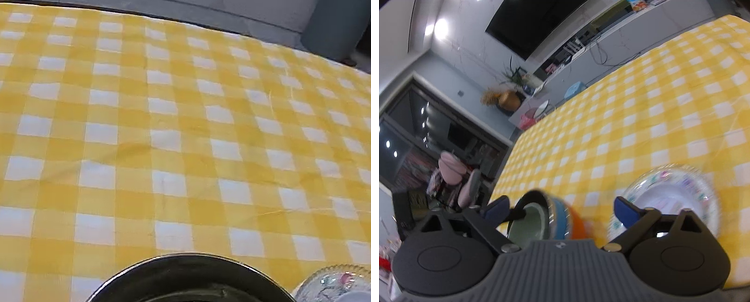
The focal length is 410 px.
Tell me how far into the scene the yellow checked table located at (61, 141) sits, measured from the camera.
Approx. 35.7 centimeters.
In terms of depth, which comes first from the camera: the point at (331, 48) or the point at (370, 164)?
The point at (370, 164).
Compute the depth of the point at (156, 134) in camera coordinates.
Approx. 39.9 centimeters.
